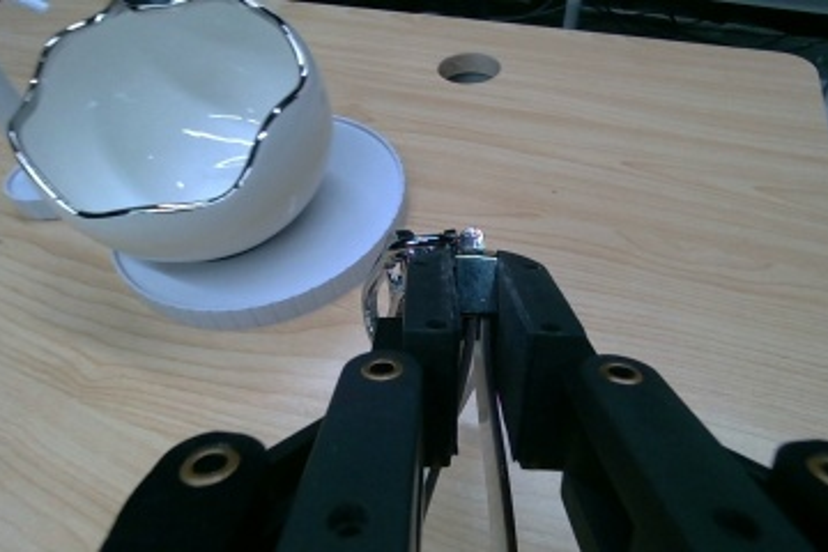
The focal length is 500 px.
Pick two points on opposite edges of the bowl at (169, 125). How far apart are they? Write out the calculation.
Physical span ≈ 13.4 cm
Opposite edges: (10, 131), (330, 131)
Span in the image = 330 − 10 = 320 px
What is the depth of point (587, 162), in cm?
31.3
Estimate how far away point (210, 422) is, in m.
0.216
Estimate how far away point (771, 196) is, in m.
0.285
